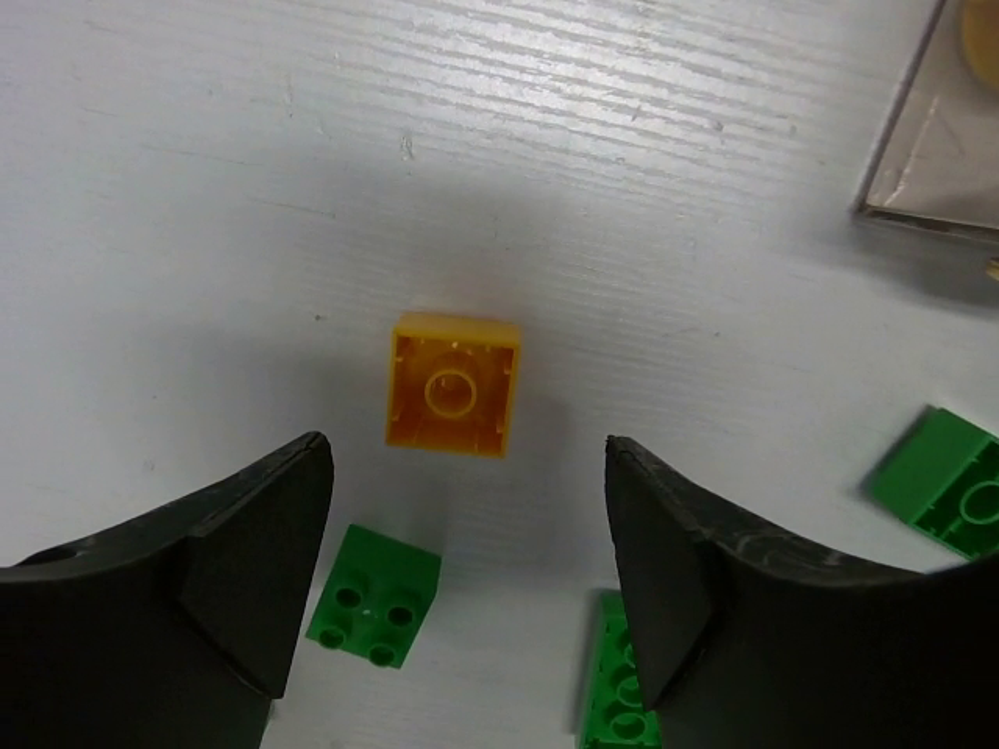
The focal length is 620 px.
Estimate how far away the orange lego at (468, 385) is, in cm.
15.7
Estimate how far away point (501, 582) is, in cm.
20.0
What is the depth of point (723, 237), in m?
0.163
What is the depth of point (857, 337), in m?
0.171
